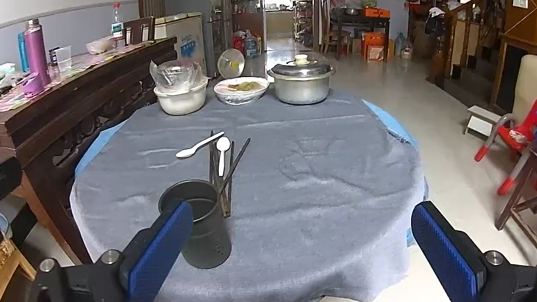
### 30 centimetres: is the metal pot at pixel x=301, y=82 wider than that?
no

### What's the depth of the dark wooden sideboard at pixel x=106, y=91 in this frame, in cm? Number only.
65.5

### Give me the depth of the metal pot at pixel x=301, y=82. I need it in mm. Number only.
781

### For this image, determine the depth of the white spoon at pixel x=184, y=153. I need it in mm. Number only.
557

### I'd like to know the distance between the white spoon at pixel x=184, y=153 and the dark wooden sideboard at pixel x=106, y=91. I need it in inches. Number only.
15.5

